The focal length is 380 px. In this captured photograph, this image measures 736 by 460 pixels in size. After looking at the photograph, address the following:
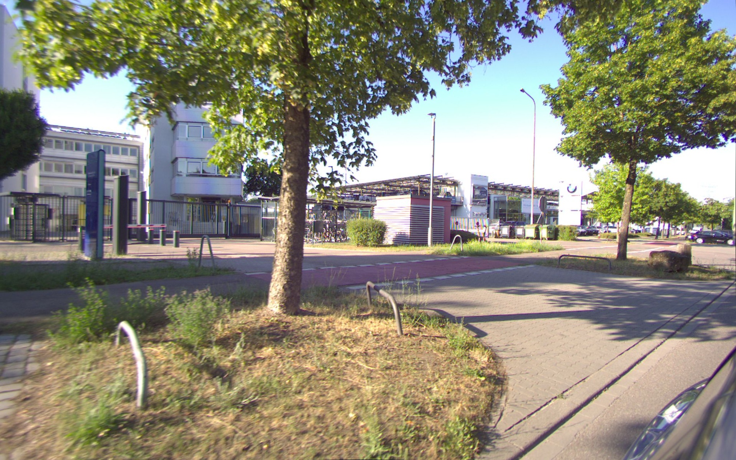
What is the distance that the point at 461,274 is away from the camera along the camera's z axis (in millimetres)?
9994

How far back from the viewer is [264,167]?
53.8 meters

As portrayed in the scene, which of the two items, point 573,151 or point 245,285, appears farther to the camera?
point 573,151

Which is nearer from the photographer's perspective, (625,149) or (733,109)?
(733,109)

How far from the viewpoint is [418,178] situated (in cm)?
5968

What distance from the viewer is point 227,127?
5.85 metres

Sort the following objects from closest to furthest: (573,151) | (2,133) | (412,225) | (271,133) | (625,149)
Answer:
(271,133)
(625,149)
(573,151)
(412,225)
(2,133)

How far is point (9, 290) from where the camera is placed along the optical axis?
6.39 metres

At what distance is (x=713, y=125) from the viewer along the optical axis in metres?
13.1

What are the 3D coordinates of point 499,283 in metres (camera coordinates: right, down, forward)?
(3.16, 1.29, 8.81)

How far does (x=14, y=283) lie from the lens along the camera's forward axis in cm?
667

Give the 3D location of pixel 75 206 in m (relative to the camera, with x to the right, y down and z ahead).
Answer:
(-47.19, -3.06, 62.52)

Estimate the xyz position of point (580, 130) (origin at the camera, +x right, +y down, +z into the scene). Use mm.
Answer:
(8106, -3410, 14152)

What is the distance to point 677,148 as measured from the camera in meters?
14.4

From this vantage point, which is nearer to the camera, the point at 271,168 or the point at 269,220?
the point at 269,220

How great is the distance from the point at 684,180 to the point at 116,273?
62323mm

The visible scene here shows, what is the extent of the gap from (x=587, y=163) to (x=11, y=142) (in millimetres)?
36930

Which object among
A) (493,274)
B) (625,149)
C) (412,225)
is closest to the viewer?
(493,274)

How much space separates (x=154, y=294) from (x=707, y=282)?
13.5m

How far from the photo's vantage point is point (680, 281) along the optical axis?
34.2ft

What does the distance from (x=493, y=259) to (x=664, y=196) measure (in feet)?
159

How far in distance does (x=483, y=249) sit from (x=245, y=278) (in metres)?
12.1

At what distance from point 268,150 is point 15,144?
111 ft
